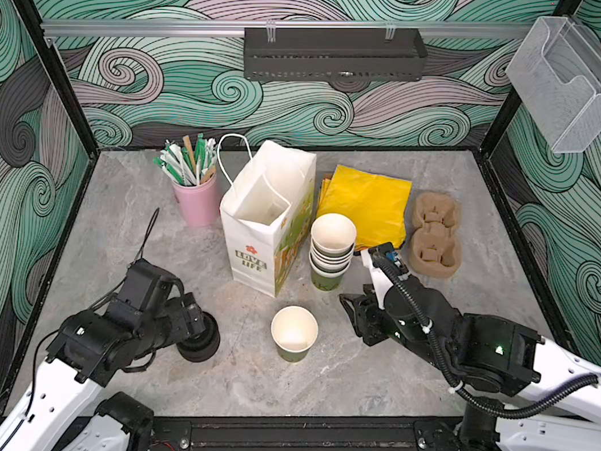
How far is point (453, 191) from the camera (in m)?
1.137
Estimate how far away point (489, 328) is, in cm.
50.3
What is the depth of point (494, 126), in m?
1.206
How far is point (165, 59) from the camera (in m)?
1.059
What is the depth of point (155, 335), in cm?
60.6
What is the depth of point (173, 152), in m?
0.941
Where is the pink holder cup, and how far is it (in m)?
(199, 205), 1.019 m
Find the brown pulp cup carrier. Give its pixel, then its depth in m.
(435, 251), 0.972 m
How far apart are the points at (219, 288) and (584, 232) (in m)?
0.811
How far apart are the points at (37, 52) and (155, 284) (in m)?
0.739
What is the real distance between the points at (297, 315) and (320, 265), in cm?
10.9
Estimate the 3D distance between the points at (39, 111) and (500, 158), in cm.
125.9
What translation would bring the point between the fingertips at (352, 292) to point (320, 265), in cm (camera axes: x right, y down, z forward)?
-4.1, -2.2, 12.1
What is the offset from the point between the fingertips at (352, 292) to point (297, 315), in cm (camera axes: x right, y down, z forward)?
-9.1, 6.7, 8.2
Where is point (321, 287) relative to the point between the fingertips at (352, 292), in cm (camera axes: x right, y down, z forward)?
-3.0, 4.3, 20.5
